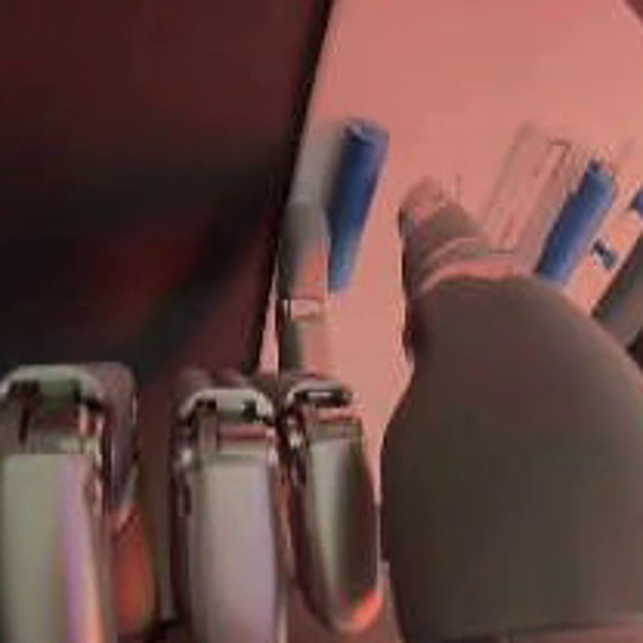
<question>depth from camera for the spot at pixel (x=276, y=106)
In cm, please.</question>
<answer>12.0cm</answer>
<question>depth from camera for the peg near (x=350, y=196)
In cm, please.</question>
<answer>13.2cm</answer>
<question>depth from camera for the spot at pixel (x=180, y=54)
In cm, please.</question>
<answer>9.8cm</answer>
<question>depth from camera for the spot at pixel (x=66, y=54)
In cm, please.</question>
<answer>8.4cm</answer>
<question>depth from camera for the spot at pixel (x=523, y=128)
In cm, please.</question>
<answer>17.1cm</answer>
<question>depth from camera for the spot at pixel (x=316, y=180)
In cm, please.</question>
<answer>14.0cm</answer>
